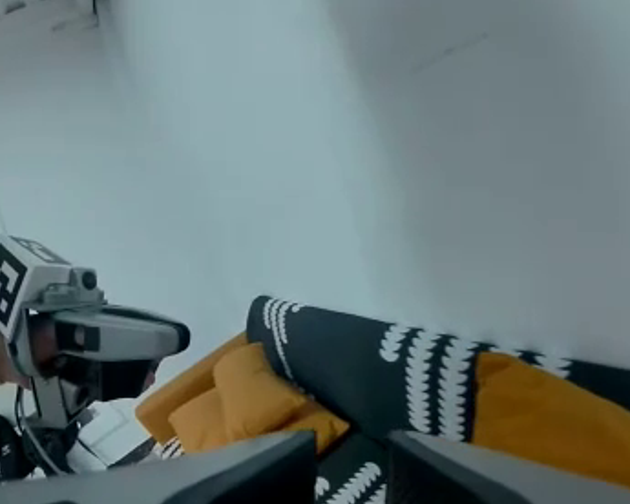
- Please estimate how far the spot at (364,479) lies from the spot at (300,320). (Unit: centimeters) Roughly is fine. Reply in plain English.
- The distance is about 44 centimeters.
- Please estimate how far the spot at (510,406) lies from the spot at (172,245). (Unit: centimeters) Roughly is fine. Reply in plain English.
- The distance is about 174 centimeters.
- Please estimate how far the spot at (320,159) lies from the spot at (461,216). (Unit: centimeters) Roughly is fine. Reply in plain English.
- The distance is about 27 centimeters.
